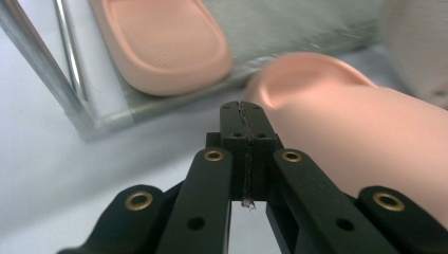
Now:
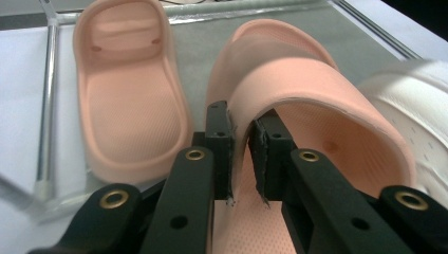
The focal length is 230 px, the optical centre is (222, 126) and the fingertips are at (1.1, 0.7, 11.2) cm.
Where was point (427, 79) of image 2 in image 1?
out of view
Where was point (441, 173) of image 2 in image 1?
out of view
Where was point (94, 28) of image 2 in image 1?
out of view
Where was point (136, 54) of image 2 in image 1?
out of view
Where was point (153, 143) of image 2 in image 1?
[193, 52]
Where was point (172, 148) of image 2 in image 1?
[212, 59]
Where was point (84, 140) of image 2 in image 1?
[113, 48]
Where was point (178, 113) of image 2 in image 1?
[213, 29]
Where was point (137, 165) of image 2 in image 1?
[179, 70]
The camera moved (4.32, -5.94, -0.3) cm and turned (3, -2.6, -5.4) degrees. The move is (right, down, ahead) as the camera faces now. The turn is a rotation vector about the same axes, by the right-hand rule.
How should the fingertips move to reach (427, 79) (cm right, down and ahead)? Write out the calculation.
Match in image 1: out of view, so can't triangulate
Estimated depth ≈ 14.3 cm
Right of the camera ≈ 12.9 cm
Down from the camera ≈ -2.9 cm
From the fingertips = (right, down, depth) − fingertips = (12.9, -2.9, 14.3) − (1.1, 0.7, 11.2) = (11.8, -3.6, 3.1) cm
Between the fingers? no
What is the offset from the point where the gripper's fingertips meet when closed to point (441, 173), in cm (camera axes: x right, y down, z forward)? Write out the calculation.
Match in image 1: out of view, so can't triangulate
Estimated depth ≈ 12.7 cm
Right of the camera = (x − centre x) × depth / focal length = (441 − 222) × 12.7 / 230 = 12.1 cm
Down from the camera = (y − centre y) × depth / focal length = (173 − 126) × 12.7 / 230 = 2.6 cm
From the fingertips = (right, down, depth) − fingertips = (12.1, 2.6, 12.7) − (1.1, 0.7, 11.2) = (11.0, 1.9, 1.5) cm
Between the fingers? no
